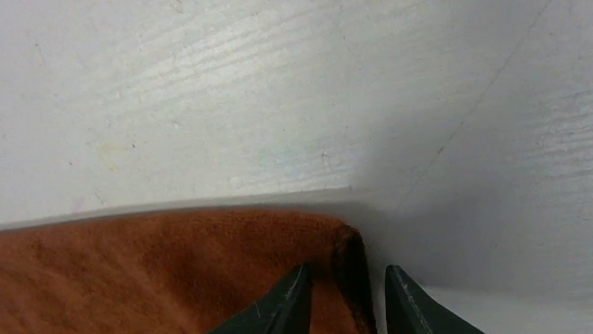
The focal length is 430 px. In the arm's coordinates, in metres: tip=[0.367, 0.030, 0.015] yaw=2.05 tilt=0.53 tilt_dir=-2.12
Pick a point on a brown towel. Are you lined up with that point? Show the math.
Brown towel: pixel (151, 281)
Going straight down, the gripper lands at: (347, 275)
Error right in the picture ≈ -0.078 m
Error up in the picture ≈ -0.012 m
Picture right, in the arm's axes = (cos(yaw), sin(yaw)) = (cos(2.05), sin(2.05)) = (-0.461, 0.887)
Picture up, in the arm's axes = (-sin(yaw), cos(yaw)) = (-0.887, -0.461)
Move = error right × picture right + error up × picture up = -0.078 × (-0.461, 0.887) + (-0.012) × (-0.887, -0.461) = (0.047, -0.064) m
Goal = tip + move = (0.367, 0.030) + (0.047, -0.064) = (0.414, -0.034) m
Length of the move = √(0.047² + (-0.064)²) = 0.079 m
Lined up (within 0.02 m)? 0.079 ≥ 0.02, so no
